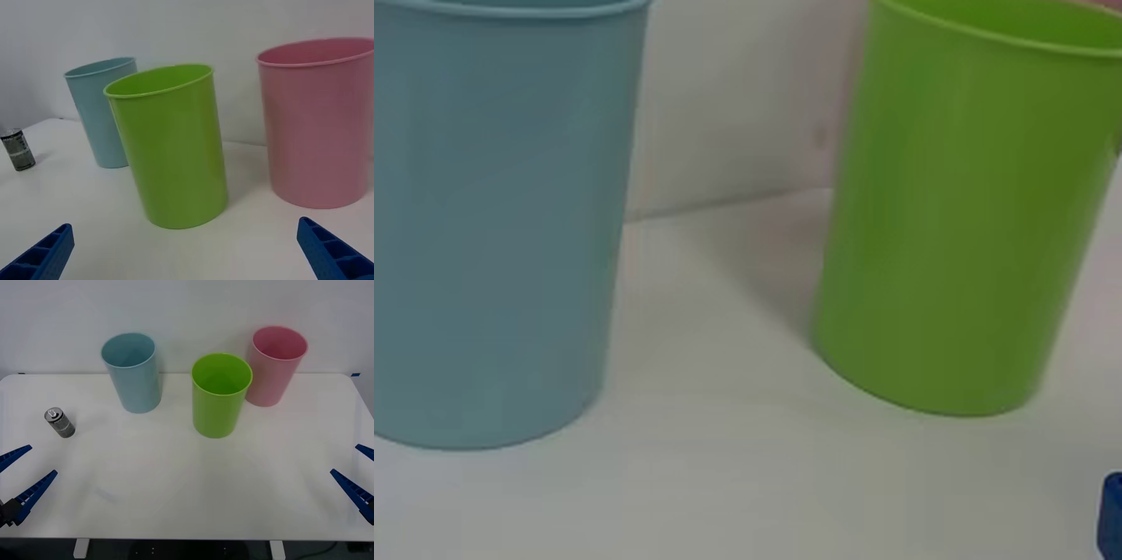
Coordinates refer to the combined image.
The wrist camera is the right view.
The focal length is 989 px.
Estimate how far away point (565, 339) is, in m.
0.49
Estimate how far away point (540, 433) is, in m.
0.51
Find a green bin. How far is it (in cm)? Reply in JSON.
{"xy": [980, 192], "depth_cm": 51.7}
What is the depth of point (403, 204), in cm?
43.1
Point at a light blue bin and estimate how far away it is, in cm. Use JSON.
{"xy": [468, 192], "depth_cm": 42.9}
